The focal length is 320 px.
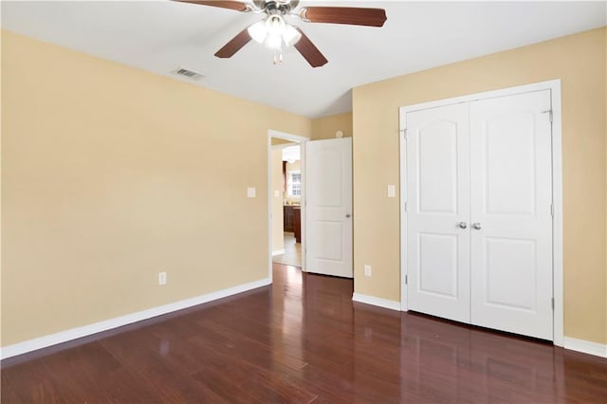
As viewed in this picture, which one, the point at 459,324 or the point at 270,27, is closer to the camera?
the point at 270,27

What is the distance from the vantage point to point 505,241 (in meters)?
2.72

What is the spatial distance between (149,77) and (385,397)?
3337mm

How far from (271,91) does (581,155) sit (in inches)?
116

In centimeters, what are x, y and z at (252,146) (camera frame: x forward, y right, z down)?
(411, -66, -72)

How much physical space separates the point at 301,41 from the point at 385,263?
7.75 ft

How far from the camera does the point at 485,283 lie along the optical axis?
111 inches

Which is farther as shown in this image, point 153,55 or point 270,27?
point 153,55

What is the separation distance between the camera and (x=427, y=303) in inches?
123

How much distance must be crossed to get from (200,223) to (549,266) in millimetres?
3283

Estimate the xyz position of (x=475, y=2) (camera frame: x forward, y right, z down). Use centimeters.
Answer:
(203, 110, -127)

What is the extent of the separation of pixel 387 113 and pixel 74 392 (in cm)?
341

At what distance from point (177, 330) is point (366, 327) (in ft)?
5.50

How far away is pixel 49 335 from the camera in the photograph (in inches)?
98.9

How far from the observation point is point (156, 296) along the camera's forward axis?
10.4 ft

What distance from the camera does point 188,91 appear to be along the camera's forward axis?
3422mm

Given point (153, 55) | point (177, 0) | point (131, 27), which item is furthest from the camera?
point (153, 55)

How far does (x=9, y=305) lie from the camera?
7.65 feet

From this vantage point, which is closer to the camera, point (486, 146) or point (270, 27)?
point (270, 27)

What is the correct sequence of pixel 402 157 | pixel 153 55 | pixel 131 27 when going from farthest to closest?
pixel 402 157, pixel 153 55, pixel 131 27

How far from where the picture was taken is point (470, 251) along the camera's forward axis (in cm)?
289

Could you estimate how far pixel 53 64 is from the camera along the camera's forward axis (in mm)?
2545

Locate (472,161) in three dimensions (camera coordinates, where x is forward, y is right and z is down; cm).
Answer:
(287, 152, -36)
